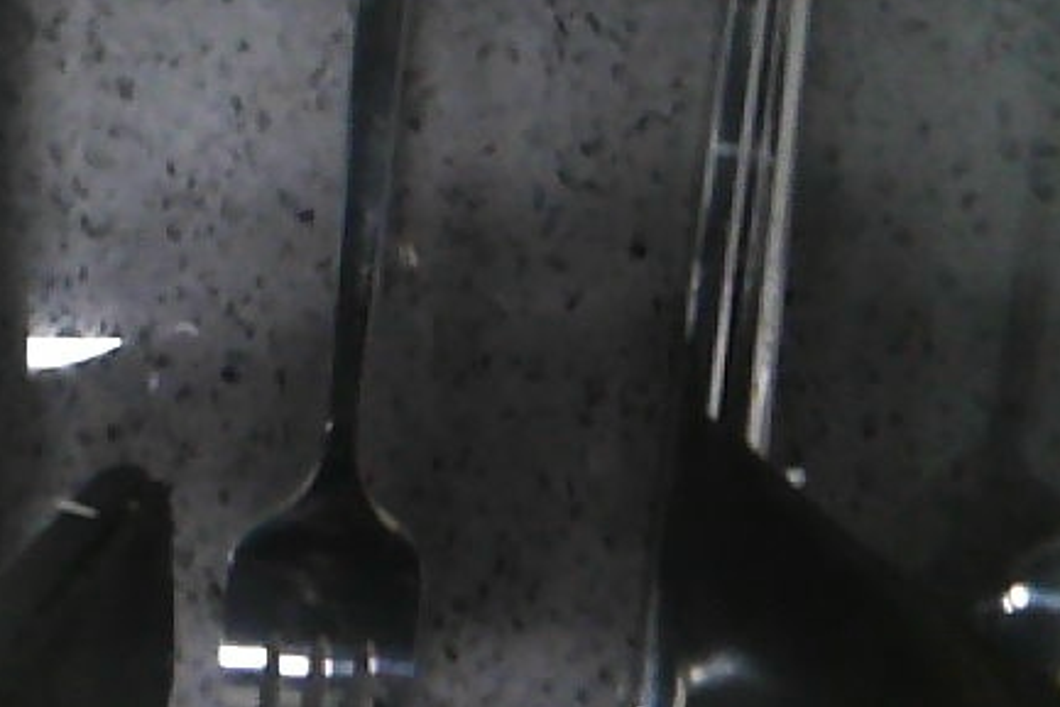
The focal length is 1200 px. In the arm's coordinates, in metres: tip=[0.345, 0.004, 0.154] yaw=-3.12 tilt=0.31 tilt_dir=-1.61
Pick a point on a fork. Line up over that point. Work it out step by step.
Fork: at (343, 470)
Going straight down, the gripper lands at: (427, 451)
Offset right in the image: about -0.010 m
Offset up in the image: about -0.002 m
Image right, in the arm's axes = (cos(yaw), sin(yaw)) = (cos(-3.12), sin(-3.12)) = (-1.000, -0.022)
Image up, in the arm's axes = (-sin(yaw), cos(yaw)) = (0.022, -1.000)
Move = offset right * image right + offset up * image up = -0.010 * (-1.000, -0.022) + (-0.002) * (0.022, -1.000) = (0.010, 0.002) m
Target = tip + move = (0.345, 0.004) + (0.010, 0.002) = (0.355, 0.006) m
Distance to move = sqrt(0.010^2 + 0.002^2) = 0.010 m
Lined up before the move (within 0.02 m)? 0.010 < 0.02, so yes
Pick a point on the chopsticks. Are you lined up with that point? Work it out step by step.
Chopsticks: at (762, 150)
Going straight down, the gripper lands at: (427, 451)
Offset right in the image: about 0.044 m
Offset up in the image: about 0.037 m
Image right, in the arm's axes = (cos(yaw), sin(yaw)) = (cos(-3.12), sin(-3.12)) = (-1.000, -0.022)
Image up, in the arm's axes = (-sin(yaw), cos(yaw)) = (0.022, -1.000)
Move = offset right * image right + offset up * image up = 0.044 * (-1.000, -0.022) + 0.037 * (0.022, -1.000) = (-0.043, -0.038) m
Target = tip + move = (0.345, 0.004) + (-0.043, -0.038) = (0.302, -0.034) m
Distance to move = sqrt((-0.043)^2 + (-0.038)^2) = 0.057 m
Lined up (within 0.02 m)? 0.057 >= 0.02, so no
